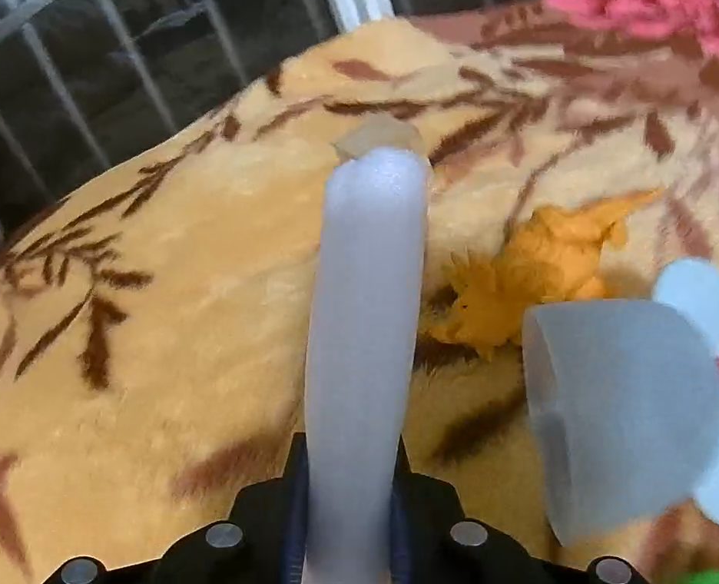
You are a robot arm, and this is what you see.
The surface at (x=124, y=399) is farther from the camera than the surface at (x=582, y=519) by 102 mm.
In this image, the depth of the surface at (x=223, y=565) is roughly 68 mm.
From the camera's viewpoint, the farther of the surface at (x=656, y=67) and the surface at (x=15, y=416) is the surface at (x=656, y=67).
